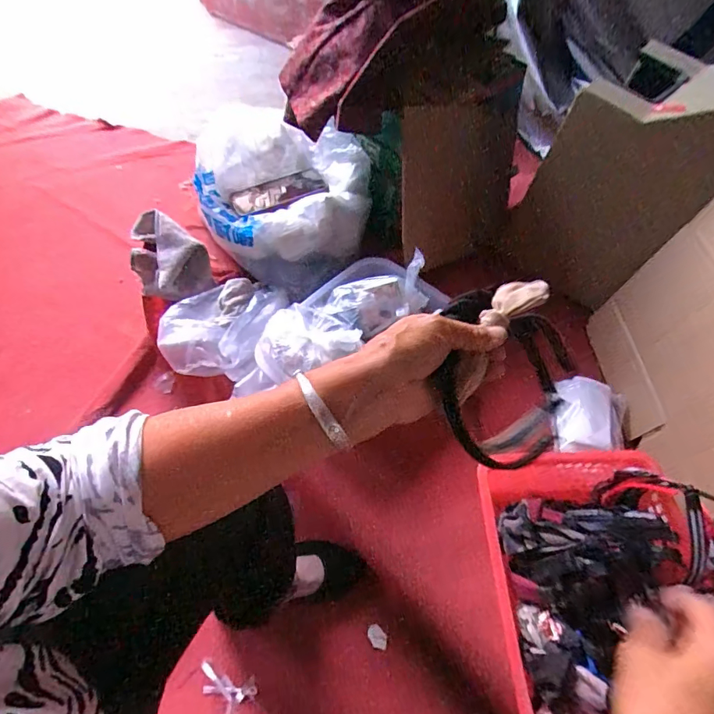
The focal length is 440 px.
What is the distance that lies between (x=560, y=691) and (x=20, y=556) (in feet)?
1.45

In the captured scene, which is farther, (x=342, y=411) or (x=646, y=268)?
(x=646, y=268)

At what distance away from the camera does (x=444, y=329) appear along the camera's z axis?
0.29 meters

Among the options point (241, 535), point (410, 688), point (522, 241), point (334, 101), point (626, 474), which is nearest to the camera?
point (241, 535)

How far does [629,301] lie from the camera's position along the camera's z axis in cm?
71.1

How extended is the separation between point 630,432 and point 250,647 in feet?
2.14

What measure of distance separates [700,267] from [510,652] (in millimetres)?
547

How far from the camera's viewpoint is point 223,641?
25.35 inches

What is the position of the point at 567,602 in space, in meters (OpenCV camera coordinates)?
(0.212, 0.246, 0.444)

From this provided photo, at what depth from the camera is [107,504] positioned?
0.847 feet

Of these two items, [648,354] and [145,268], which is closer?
[648,354]

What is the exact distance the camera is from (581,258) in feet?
2.78

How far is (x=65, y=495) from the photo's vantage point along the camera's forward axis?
0.822 feet

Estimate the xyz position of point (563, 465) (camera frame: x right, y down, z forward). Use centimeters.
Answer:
(27.1, 14.2, 58.0)

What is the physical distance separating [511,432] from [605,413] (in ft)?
1.13

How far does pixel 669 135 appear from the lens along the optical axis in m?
0.67

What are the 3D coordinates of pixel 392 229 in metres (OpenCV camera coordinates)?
(0.063, -0.223, 0.781)

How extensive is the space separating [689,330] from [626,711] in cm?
52.8

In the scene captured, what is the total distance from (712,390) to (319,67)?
30.37 inches

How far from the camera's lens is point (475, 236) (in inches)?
34.61

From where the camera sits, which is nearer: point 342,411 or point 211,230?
point 342,411

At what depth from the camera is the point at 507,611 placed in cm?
46.7

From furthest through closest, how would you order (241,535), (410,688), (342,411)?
1. (410,688)
2. (241,535)
3. (342,411)
